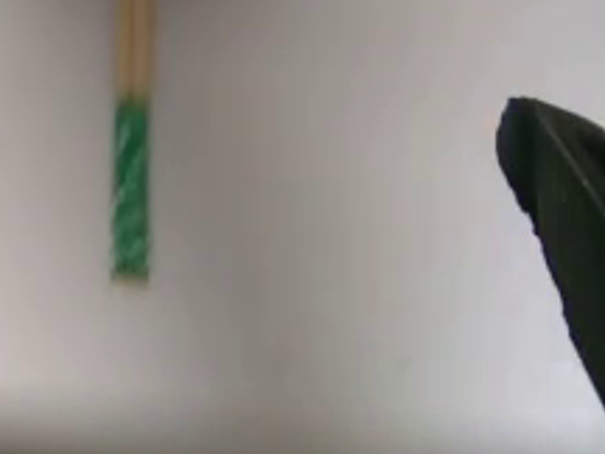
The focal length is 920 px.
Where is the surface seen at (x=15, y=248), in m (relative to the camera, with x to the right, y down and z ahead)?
(-0.114, 0.009, 0.358)

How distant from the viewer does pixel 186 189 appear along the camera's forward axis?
14.17 inches

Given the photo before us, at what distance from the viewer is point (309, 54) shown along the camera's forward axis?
35.8cm

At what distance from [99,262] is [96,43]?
0.087 m

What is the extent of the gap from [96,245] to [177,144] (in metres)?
0.051

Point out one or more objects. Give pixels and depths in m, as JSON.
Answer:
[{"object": "chopsticks", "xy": [133, 63], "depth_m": 0.355}]

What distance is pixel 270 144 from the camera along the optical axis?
36.0cm

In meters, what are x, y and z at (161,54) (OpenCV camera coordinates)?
(-0.055, -0.068, 0.356)

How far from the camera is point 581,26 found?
14.19 inches

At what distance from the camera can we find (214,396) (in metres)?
0.366

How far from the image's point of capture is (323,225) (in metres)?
0.363

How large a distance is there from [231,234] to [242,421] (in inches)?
2.85

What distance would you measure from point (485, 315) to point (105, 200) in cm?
14.8

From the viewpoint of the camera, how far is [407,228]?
363mm

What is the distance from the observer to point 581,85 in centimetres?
36.1
